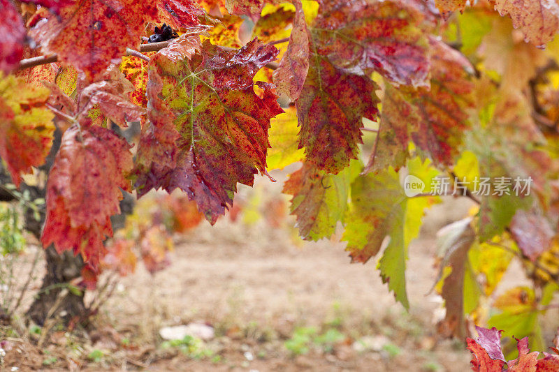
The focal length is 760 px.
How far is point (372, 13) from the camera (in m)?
0.717
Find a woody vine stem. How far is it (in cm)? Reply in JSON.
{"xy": [129, 53], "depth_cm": 63.7}
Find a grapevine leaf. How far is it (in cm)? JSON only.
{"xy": [205, 123], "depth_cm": 64.0}
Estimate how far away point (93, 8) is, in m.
0.595
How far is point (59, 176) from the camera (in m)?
0.557
